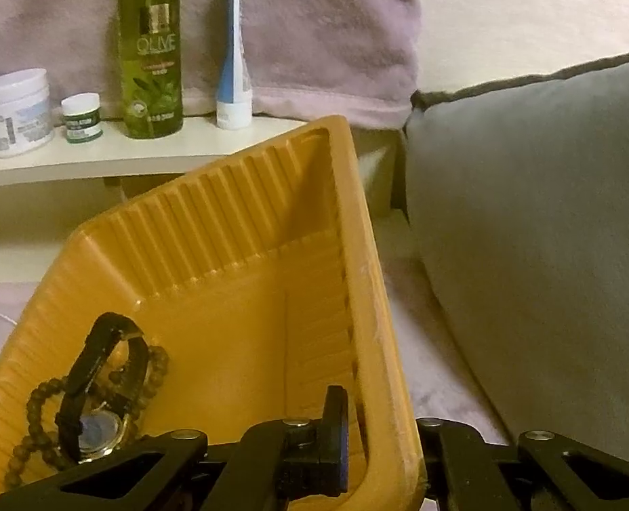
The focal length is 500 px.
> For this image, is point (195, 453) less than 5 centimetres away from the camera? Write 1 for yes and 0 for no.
0
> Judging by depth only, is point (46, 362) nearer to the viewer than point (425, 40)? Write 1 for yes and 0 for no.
1
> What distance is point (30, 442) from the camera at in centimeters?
Approx. 20.5 centimetres.
